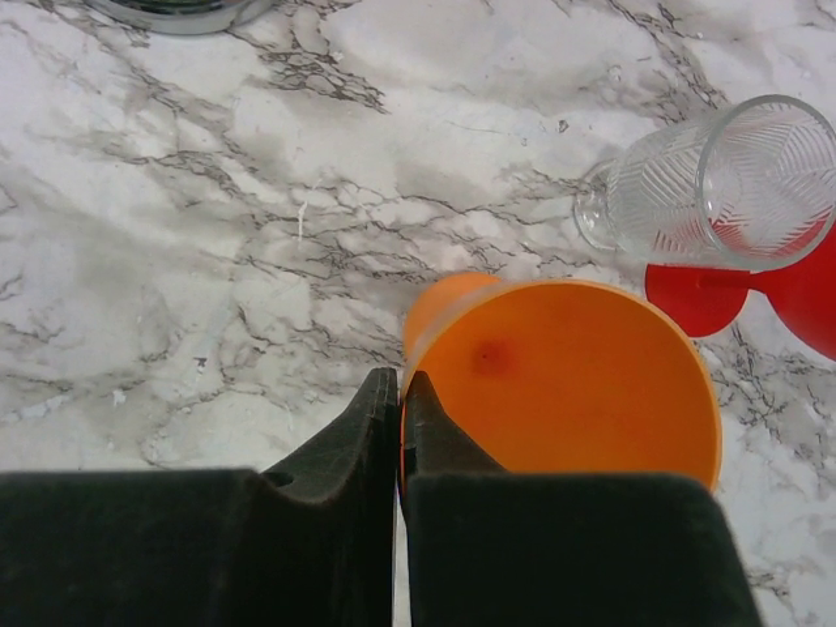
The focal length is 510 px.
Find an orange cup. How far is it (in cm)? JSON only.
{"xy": [564, 375], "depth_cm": 17.4}
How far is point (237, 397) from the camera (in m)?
0.28
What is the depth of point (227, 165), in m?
0.27
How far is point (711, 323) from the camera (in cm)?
32.9
